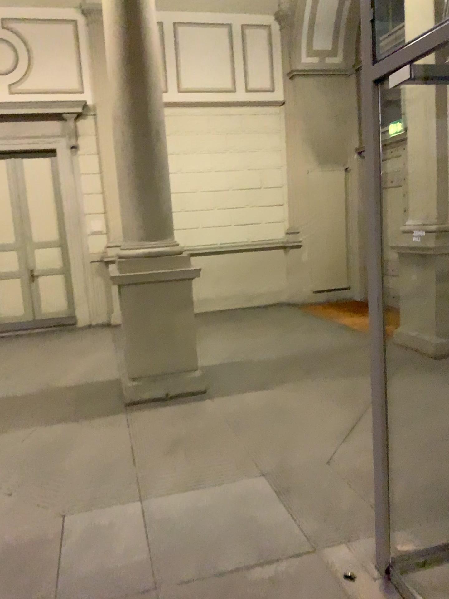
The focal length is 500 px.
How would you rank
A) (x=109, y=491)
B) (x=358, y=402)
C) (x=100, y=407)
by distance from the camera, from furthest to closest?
1. (x=100, y=407)
2. (x=358, y=402)
3. (x=109, y=491)

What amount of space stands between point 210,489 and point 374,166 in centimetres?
230

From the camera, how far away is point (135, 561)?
264 cm

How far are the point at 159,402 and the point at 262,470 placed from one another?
172cm

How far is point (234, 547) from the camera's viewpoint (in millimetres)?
2701

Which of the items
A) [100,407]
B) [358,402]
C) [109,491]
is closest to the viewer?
[109,491]

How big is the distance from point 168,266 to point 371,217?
306 centimetres

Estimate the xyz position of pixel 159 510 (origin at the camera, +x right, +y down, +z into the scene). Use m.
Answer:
(-0.40, 1.35, 3.11)

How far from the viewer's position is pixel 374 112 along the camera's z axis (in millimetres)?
2146

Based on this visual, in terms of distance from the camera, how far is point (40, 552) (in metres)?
2.78

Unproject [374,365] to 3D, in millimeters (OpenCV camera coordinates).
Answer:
(681, 325, 2250)

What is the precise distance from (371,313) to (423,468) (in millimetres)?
1772

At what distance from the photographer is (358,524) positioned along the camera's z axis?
2850 millimetres

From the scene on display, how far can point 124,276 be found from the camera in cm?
485

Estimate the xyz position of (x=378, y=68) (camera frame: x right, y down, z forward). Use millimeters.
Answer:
(636, -920, 2039)

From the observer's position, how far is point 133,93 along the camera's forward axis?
16.0ft

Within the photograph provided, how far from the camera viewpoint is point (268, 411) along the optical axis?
4543mm

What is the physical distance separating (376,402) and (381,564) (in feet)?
2.61

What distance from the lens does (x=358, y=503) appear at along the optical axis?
10.0 ft

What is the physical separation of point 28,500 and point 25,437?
3.62 ft

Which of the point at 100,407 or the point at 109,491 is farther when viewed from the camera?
the point at 100,407

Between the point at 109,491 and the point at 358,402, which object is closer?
the point at 109,491
